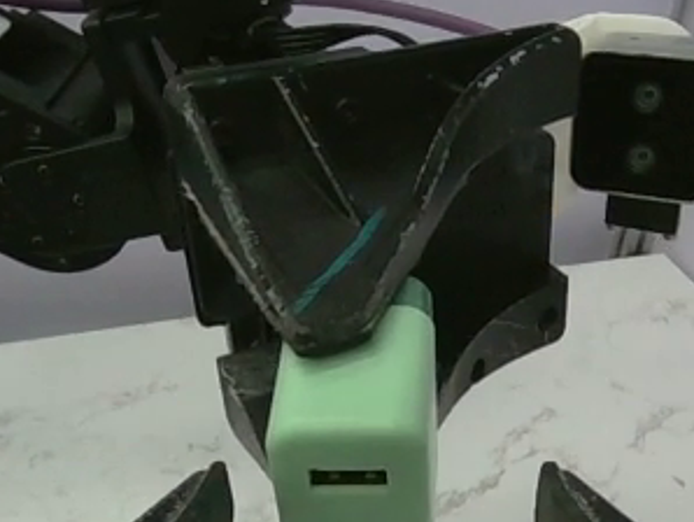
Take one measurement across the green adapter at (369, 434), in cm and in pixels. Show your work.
Actual size: about 2.5 cm
Endpoints: (268, 434), (434, 434)
Size in the image = 434 - 268 = 166 px
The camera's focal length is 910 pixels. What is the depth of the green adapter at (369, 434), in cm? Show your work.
Depth = focal length * actual size / size in the image = 910 * 2.5 / 166 = 13.7 cm
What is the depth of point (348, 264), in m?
0.16
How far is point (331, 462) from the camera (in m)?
0.14
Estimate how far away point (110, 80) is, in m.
0.28
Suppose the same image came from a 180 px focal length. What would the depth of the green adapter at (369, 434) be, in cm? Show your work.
Depth = focal length * actual size / size in the image = 180 * 2.5 / 166 = 2.7 cm
